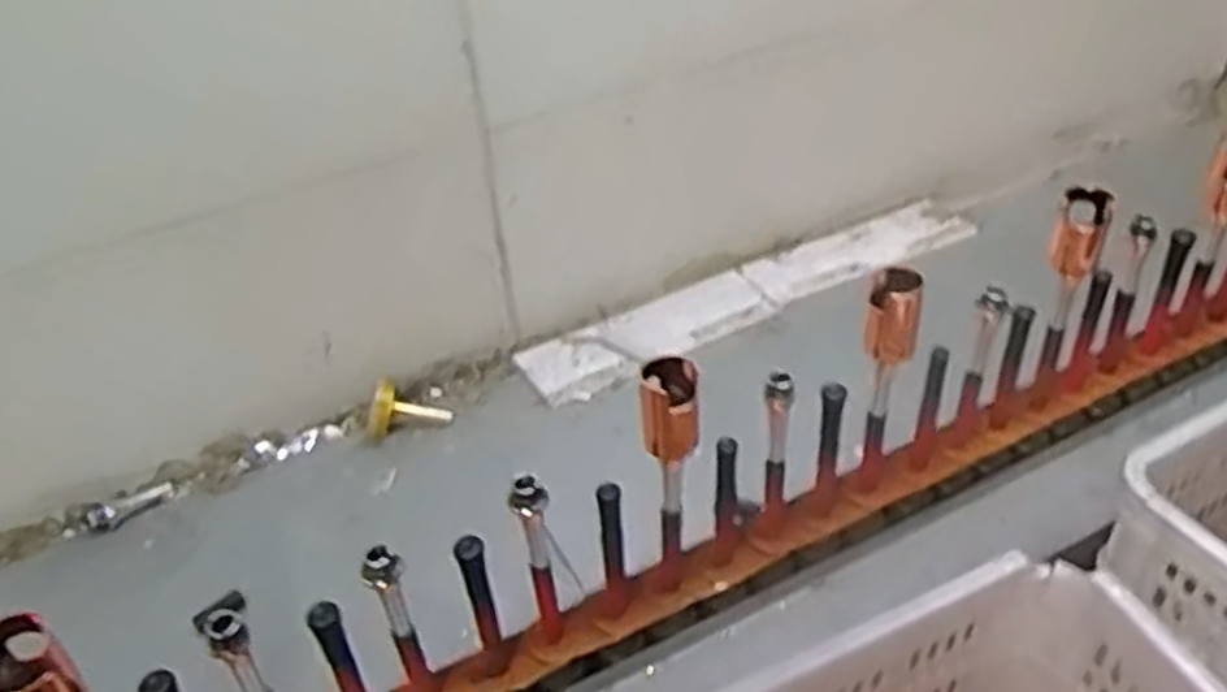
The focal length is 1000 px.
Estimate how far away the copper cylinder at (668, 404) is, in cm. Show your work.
Opposite edges: (667, 356), (670, 463)
Real size ≈ 7.7 cm
Apparent size = √((670 - 667)² + (463 - 356)²) = 107 px
Depth = focal length · real size / apparent size = 1000 · 7.7 / 107 = 72.0 cm
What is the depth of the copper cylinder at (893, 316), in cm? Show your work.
Opposite edges: (900, 266), (887, 365)
Real size ≈ 7.8 cm
Apparent size = √((900 - 887)² + (365 - 266)²) = 100 px
Depth = focal length · real size / apparent size = 1000 · 7.8 / 100 = 78.0 cm
